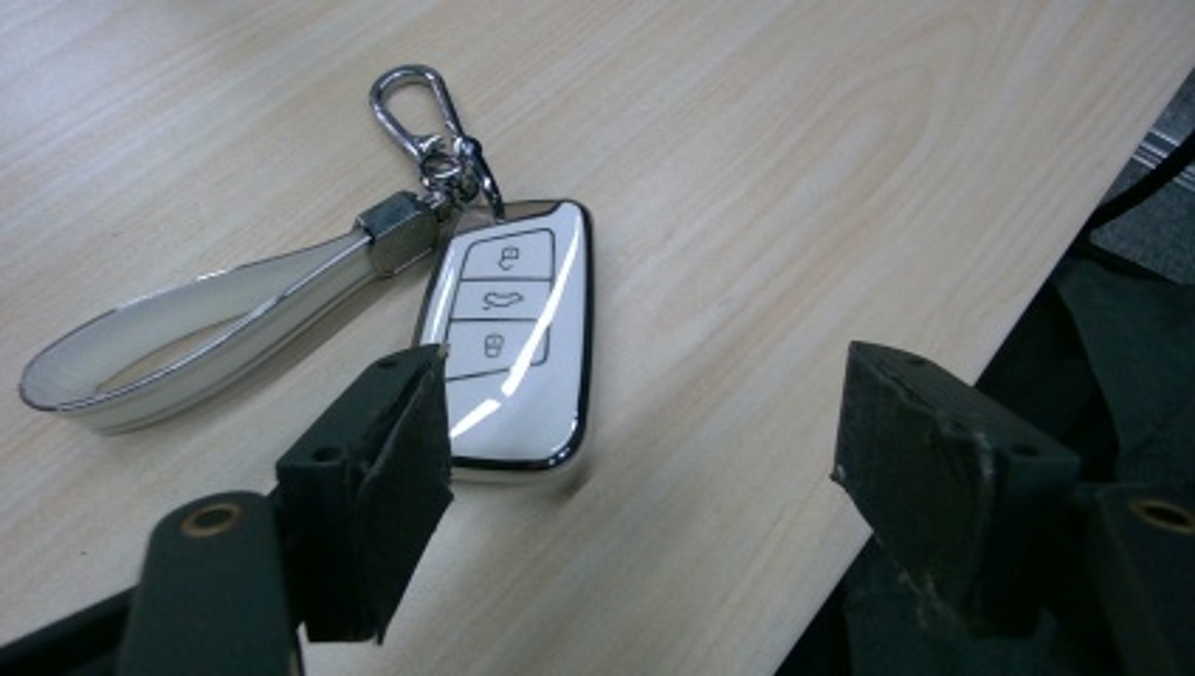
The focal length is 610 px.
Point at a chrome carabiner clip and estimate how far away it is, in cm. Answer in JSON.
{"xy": [455, 170], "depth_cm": 15.8}
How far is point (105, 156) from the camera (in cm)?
16.5
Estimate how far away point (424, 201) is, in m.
0.15
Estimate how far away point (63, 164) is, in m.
0.16
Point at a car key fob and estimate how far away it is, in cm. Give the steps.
Location: (508, 302)
Edges: (418, 339), (590, 339)
Size in the image = 590 - 418 = 172 px
Physical size ≈ 3.7 cm
Depth = focal length * physical size / size in the image = 610 * 3.7 / 172 = 13.1 cm
